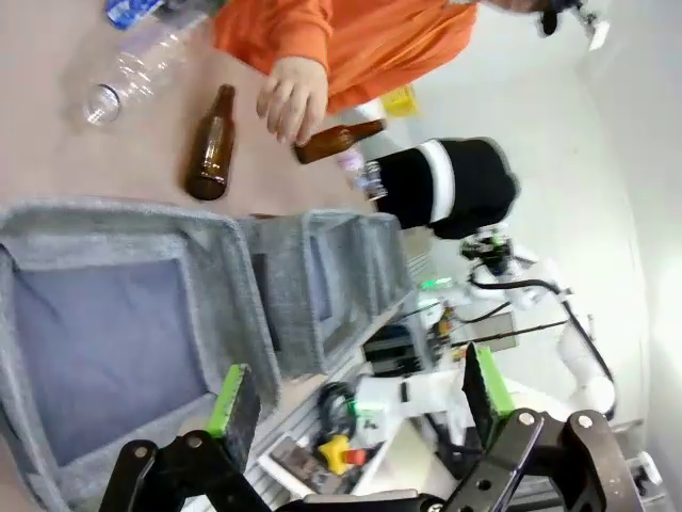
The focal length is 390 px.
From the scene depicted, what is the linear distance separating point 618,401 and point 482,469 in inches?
153.51

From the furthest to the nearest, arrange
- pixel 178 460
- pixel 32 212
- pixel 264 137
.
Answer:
pixel 264 137, pixel 32 212, pixel 178 460

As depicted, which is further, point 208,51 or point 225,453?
point 208,51

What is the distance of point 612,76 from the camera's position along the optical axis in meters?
2.23

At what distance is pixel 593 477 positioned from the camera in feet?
0.22

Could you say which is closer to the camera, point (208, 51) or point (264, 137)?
point (208, 51)

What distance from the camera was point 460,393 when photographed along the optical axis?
0.92m

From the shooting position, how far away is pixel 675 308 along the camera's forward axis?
2.11 meters

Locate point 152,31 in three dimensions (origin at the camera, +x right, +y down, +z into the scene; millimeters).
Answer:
(-261, -317, 420)

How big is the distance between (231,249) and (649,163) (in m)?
3.07

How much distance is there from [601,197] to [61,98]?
3460 mm

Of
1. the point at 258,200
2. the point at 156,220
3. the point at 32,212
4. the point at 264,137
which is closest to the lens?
the point at 32,212

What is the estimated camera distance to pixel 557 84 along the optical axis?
2.71 meters

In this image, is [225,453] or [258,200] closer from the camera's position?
[225,453]

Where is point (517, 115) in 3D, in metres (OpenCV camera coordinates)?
(1.494, -1.251, 2.913)

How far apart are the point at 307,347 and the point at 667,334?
3.20 metres

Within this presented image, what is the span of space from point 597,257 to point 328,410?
114.91 inches

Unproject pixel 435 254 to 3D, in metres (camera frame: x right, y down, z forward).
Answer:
(0.755, -0.064, 3.089)

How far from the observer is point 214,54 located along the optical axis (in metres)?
0.56

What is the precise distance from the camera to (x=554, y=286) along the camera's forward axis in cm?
95.8

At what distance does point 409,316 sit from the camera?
6.542ft

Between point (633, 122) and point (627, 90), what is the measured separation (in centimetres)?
25.4

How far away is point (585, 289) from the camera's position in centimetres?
284.5
